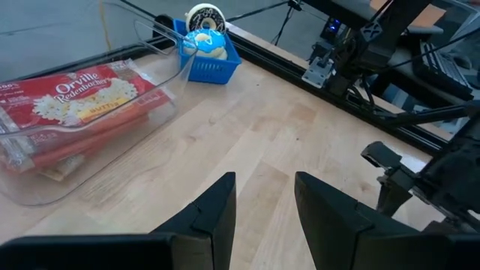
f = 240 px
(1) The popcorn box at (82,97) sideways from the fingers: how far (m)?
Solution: left: 0.197 metres
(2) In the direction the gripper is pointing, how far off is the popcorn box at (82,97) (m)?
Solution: about 0.183 metres
